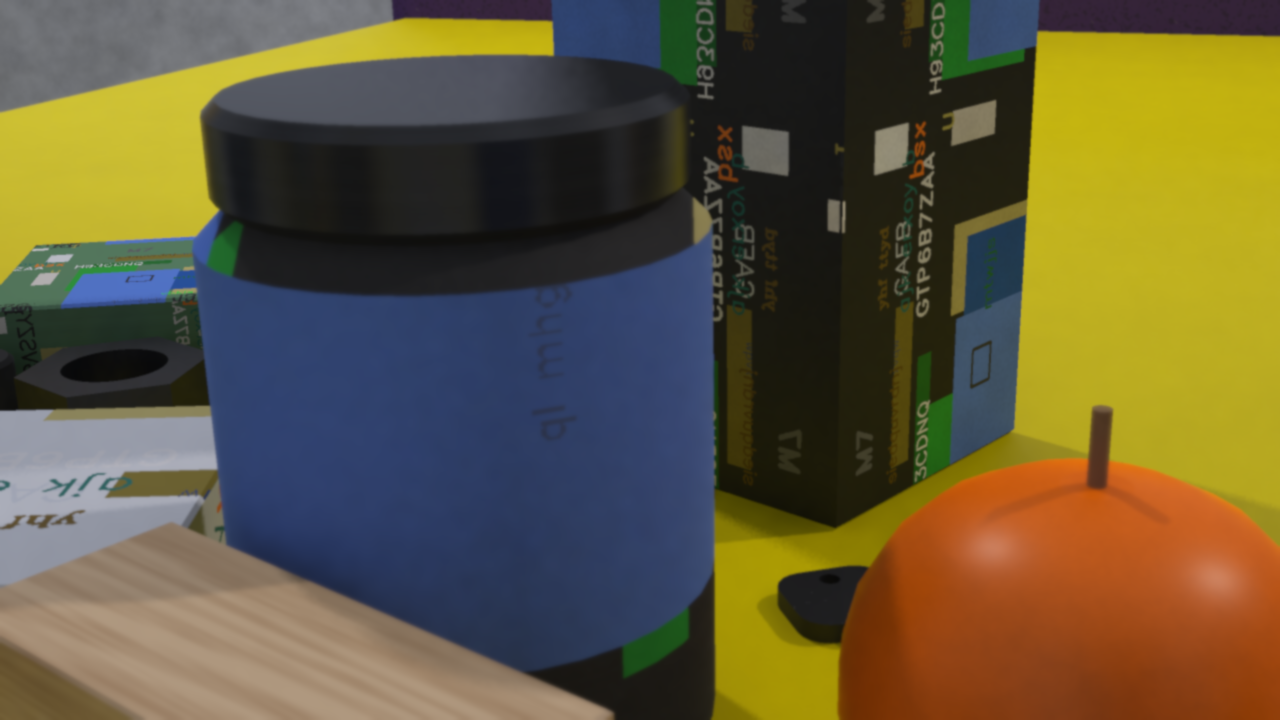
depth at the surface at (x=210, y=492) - 27 cm.
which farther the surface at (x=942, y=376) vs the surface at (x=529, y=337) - The surface at (x=942, y=376).
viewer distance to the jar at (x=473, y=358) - 19 cm.
